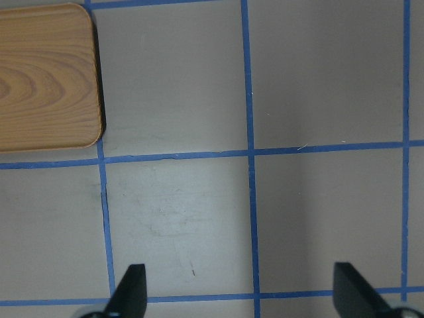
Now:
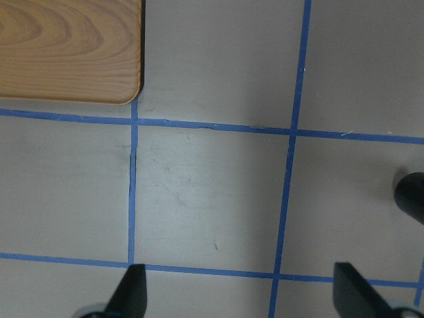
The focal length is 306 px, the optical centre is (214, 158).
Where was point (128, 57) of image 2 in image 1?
[89, 103]
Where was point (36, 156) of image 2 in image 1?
[15, 203]
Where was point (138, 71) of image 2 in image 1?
[99, 114]
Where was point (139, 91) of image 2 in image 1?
[102, 132]
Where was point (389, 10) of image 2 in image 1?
[322, 30]
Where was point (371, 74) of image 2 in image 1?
[316, 89]
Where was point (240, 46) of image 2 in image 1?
[189, 80]
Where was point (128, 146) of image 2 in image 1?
[98, 185]
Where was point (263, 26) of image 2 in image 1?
[208, 60]
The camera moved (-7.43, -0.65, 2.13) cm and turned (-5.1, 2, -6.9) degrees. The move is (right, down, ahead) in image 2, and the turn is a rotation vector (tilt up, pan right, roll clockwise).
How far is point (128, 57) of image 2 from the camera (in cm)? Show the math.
Match in image 1: (89, 103)
Lens distortion: small
Without the rotation = (89, 103) rotated by (5.1, -2, 6.9) degrees = (83, 57)
Shift in x = 83 − 128 = -45 px
Pixels from centre = 83 − 214 = -131 px
Depth = (focal length × move right − pixels from centre × move ahead) ÷ shift = (306 × (-7.43) − (-131) × 2.13) ÷ (-45) = (-2273.58 − (-279.03)) ÷ (-45) = -1994.55 ÷ (-45) = 44.3 cm
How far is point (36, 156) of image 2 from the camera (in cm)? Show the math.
Match in image 1: (15, 203)
Lens distortion: small
Without the rotation = (15, 203) rotated by (5.1, -2, 6.9) degrees = (-2, 151)
Shift in x = -2 − 36 = -38 px
Pixels from centre = -2 − 214 = -216 px
Depth = (focal length × move right − pixels from centre × move ahead) ÷ shift = (306 × (-7.43) − (-216) × 2.13) ÷ (-38) = (-2273.58 − (-460.08)) ÷ (-38) = -1813.5 ÷ (-38) = 47.7 cm
